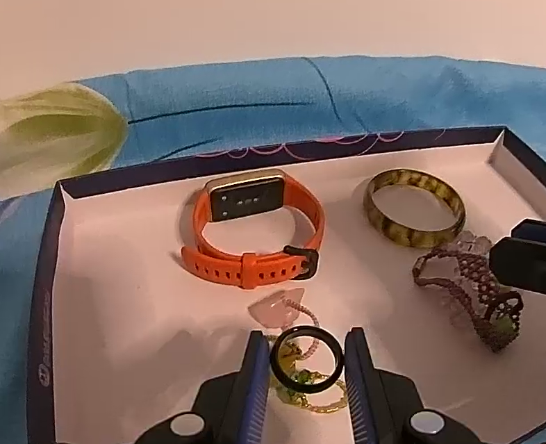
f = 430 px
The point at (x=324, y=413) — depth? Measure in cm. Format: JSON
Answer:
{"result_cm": 15.3}
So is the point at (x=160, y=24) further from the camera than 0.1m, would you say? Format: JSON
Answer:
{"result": true}
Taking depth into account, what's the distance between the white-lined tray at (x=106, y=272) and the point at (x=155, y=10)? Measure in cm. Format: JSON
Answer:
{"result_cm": 17.9}
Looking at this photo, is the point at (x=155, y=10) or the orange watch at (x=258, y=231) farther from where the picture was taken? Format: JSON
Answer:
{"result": "point at (x=155, y=10)"}
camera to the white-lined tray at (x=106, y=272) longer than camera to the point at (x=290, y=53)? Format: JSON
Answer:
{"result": false}
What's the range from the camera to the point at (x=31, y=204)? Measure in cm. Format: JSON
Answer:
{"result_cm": 23.2}
